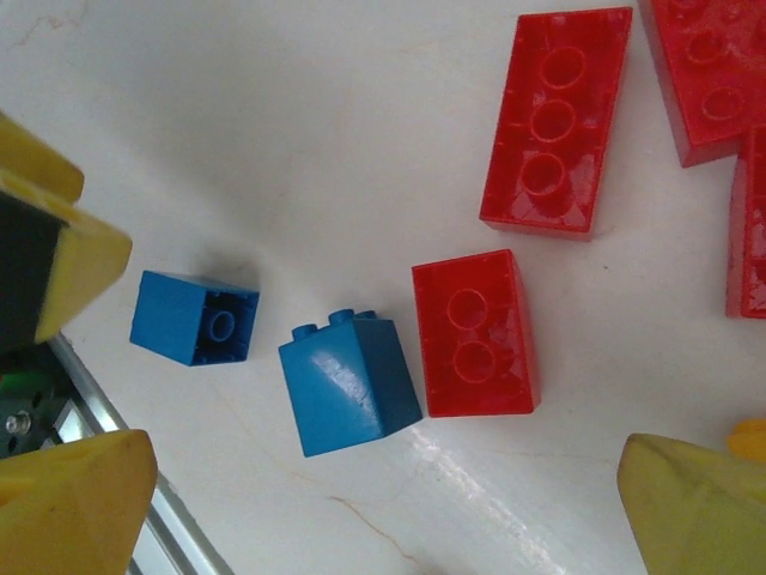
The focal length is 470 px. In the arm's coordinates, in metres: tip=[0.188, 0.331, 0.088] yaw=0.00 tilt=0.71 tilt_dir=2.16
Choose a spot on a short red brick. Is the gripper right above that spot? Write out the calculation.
Short red brick: at (475, 334)
Going straight down, the gripper lands at: (462, 416)
Gap right in the picture ≈ 0.005 m
Gap up in the picture ≈ 0.024 m
Picture right, in the arm's axes = (cos(yaw), sin(yaw)) = (cos(0.00), sin(0.00)) = (1.000, 0.000)
Picture up, in the arm's axes = (-sin(yaw), cos(yaw)) = (0.000, 1.000)
Move = gap right * picture right + gap up * picture up = 0.005 * (1.000, 0.000) + 0.024 * (0.000, 1.000) = (0.005, 0.024) m
New position = tip + move = (0.188, 0.331) + (0.005, 0.024) = (0.193, 0.355) m
Length of the move = sqrt(0.005^2 + 0.024^2) = 0.025 m
Lined up (within 0.02 m)? 0.025 >= 0.02, so no
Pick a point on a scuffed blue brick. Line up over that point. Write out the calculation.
Scuffed blue brick: at (350, 383)
Going straight down, the gripper lands at: (462, 416)
Gap right in the picture ≈ -0.034 m
Gap up in the picture ≈ 0.009 m
Picture right, in the arm's axes = (cos(yaw), sin(yaw)) = (cos(0.00), sin(0.00)) = (1.000, 0.000)
Picture up, in the arm's axes = (-sin(yaw), cos(yaw)) = (0.000, 1.000)
Move = gap right * picture right + gap up * picture up = -0.034 * (1.000, 0.000) + 0.009 * (0.000, 1.000) = (-0.034, 0.009) m
New position = tip + move = (0.188, 0.331) + (-0.034, 0.009) = (0.154, 0.340) m
Length of the move = sqrt((-0.034)^2 + 0.009^2) = 0.035 m
Lined up before the move (within 0.02 m)? 0.035 >= 0.02, so no
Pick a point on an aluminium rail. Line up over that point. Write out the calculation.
Aluminium rail: at (169, 527)
Going straight down, the gripper lands at: (462, 416)
Gap right in the picture ≈ -0.151 m
Gap up in the picture ≈ -0.068 m
Picture right, in the arm's axes = (cos(yaw), sin(yaw)) = (cos(0.00), sin(0.00)) = (1.000, 0.000)
Picture up, in the arm's axes = (-sin(yaw), cos(yaw)) = (0.000, 1.000)
Move = gap right * picture right + gap up * picture up = -0.151 * (1.000, 0.000) + (-0.068) * (0.000, 1.000) = (-0.151, -0.068) m
New position = tip + move = (0.188, 0.331) + (-0.151, -0.068) = (0.037, 0.263) m
Length of the move = sqrt((-0.151)^2 + (-0.068)^2) = 0.166 m
Lined up before the move (within 0.02 m)? 0.166 >= 0.02, so no
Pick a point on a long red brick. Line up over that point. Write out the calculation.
Long red brick: at (557, 120)
Going straight down, the gripper lands at: (462, 416)
Gap right in the picture ≈ 0.030 m
Gap up in the picture ≈ 0.088 m
Picture right, in the arm's axes = (cos(yaw), sin(yaw)) = (cos(0.00), sin(0.00)) = (1.000, 0.000)
Picture up, in the arm's axes = (-sin(yaw), cos(yaw)) = (0.000, 1.000)
Move = gap right * picture right + gap up * picture up = 0.030 * (1.000, 0.000) + 0.088 * (0.000, 1.000) = (0.030, 0.088) m
New position = tip + move = (0.188, 0.331) + (0.030, 0.088) = (0.218, 0.419) m
Length of the move = sqrt(0.030^2 + 0.088^2) = 0.093 m
Lined up before the move (within 0.02 m)? 0.093 >= 0.02, so no
